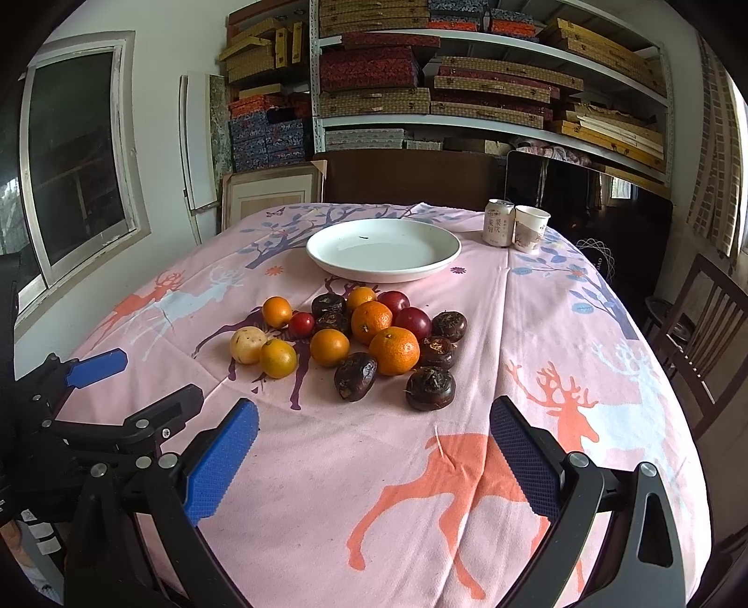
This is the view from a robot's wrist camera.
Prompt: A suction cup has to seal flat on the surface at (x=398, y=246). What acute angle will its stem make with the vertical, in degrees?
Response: 3

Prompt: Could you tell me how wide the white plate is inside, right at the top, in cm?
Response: 24

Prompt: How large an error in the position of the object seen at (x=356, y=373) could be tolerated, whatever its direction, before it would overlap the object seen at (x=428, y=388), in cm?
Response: 3

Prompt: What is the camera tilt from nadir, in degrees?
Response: 57

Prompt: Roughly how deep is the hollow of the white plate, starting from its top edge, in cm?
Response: 3

